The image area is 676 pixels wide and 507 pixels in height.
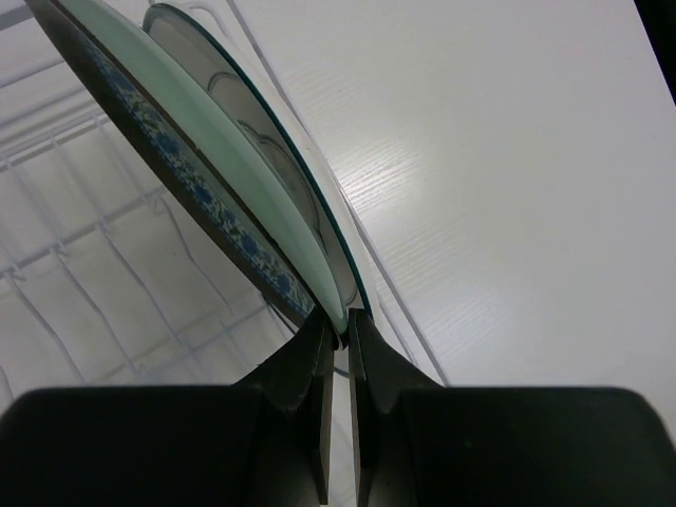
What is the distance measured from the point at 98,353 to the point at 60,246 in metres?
0.081

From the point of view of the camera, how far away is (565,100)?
15.50 inches

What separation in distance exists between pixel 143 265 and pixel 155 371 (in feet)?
0.259

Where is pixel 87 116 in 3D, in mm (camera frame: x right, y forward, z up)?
(-185, 294, 102)

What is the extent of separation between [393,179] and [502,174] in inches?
4.16

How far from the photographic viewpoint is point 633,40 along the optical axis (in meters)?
0.413

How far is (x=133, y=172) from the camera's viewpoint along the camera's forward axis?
0.301 metres

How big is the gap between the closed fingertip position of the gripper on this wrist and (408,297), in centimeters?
21.4

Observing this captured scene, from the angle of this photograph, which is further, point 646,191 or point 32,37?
point 646,191

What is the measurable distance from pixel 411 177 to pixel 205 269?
0.184 meters

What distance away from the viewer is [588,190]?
15.78 inches

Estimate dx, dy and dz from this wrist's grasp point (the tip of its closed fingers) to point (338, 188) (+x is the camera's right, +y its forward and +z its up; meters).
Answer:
(-0.003, 0.190, 0.079)

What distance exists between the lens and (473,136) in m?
0.369

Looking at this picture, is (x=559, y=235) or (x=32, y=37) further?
(x=559, y=235)

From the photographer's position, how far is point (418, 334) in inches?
14.11

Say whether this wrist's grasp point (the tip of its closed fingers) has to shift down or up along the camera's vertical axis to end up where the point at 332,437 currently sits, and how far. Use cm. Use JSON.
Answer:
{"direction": "down", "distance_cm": 12.6}

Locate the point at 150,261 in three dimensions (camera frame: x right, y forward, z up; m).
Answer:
(-0.144, 0.305, -0.002)

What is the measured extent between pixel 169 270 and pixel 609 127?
0.428 meters

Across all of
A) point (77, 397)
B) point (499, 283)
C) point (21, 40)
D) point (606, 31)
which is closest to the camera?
point (77, 397)

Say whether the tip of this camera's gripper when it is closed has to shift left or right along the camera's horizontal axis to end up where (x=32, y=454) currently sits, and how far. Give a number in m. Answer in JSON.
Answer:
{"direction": "left", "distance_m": 0.021}

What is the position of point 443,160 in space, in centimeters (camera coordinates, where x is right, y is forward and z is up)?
(8.5, 36.2, 8.6)

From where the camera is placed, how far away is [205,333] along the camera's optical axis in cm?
31.6

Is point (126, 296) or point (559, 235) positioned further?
point (559, 235)

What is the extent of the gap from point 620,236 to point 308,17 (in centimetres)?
35.8

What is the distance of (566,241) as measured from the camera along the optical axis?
1.296 feet

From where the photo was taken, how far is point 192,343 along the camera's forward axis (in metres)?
0.314

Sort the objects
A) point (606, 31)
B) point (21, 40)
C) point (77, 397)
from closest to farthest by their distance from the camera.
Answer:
point (77, 397) → point (21, 40) → point (606, 31)
